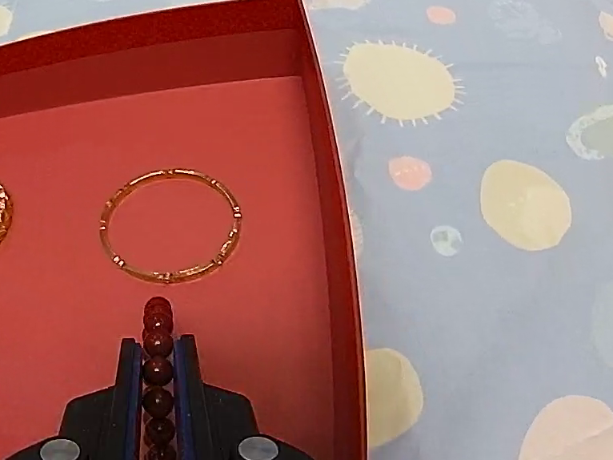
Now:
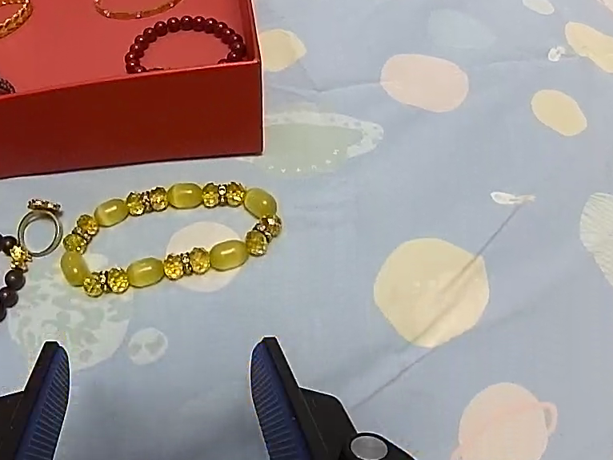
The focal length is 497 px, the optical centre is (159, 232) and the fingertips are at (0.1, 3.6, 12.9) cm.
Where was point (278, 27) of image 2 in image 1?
[388, 343]
